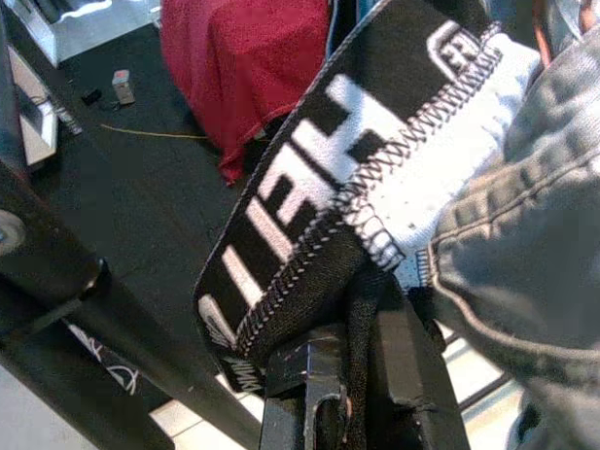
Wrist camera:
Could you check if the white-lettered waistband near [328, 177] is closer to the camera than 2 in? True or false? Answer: False.
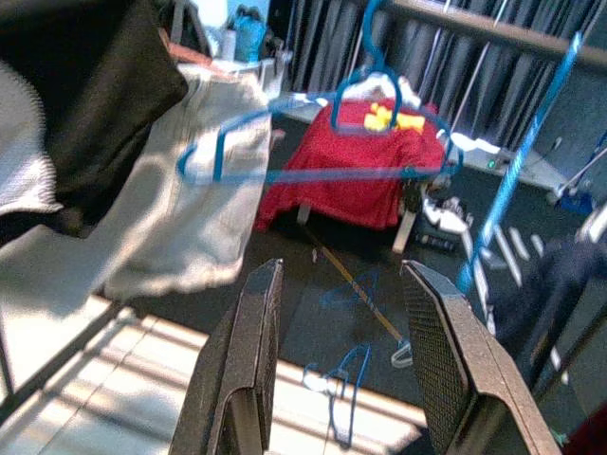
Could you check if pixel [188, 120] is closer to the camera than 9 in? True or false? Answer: False.
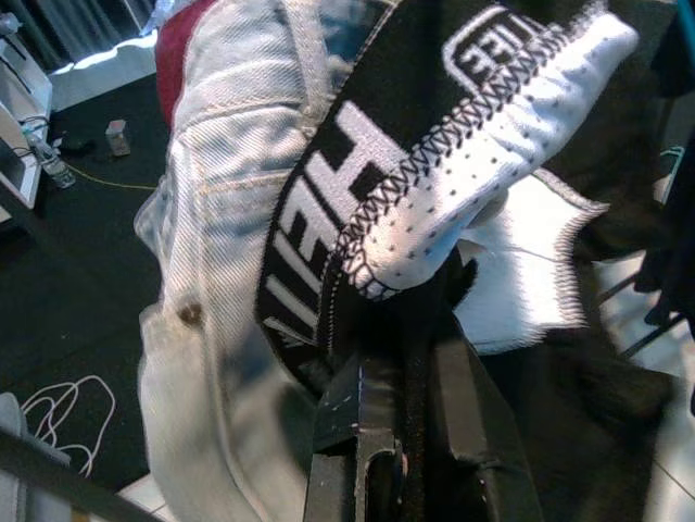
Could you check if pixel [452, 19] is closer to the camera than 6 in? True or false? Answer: True.
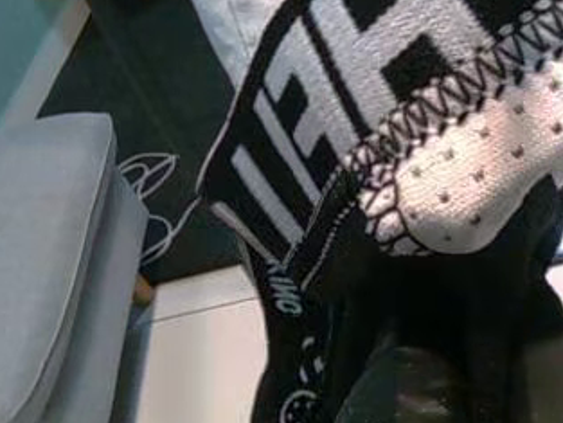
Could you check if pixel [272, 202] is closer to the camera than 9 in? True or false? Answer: True.
